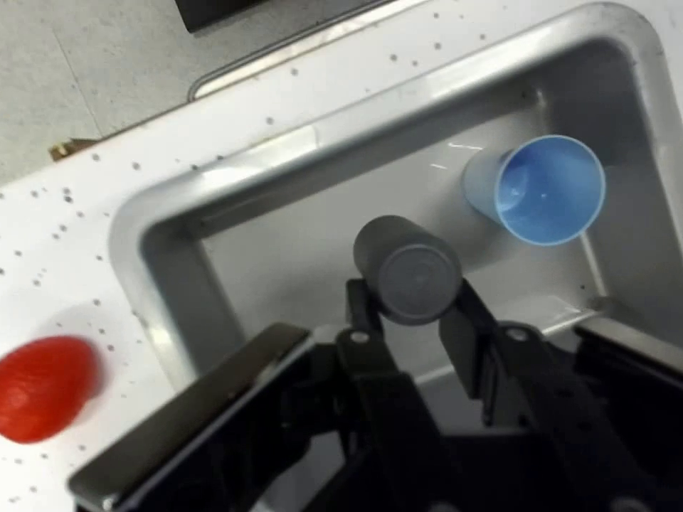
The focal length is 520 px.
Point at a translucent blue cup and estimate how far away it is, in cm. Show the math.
Location: (543, 189)
Edges: (525, 143), (548, 245)
Apparent size = sqrt((548 - 525)^2 + (245 - 143)^2) = 105 px
True size: about 4.8 cm
Distance from the camera = focal length * true size / apparent size = 520 * 4.8 / 105 = 23.8 cm
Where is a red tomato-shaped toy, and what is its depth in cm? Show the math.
Location: (40, 387)
Edges: (16, 349), (67, 426)
Apparent size = sqrt((67 - 16)^2 + (426 - 349)^2) = 92 px
True size: about 4.1 cm
Distance from the camera = focal length * true size / apparent size = 520 * 4.1 / 92 = 23.2 cm
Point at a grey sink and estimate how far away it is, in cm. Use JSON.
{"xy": [291, 249], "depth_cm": 29.5}
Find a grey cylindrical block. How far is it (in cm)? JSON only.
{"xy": [410, 273], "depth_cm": 14.9}
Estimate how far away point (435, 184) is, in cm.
28.8
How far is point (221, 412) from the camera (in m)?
0.098
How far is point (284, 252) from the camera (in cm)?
29.6
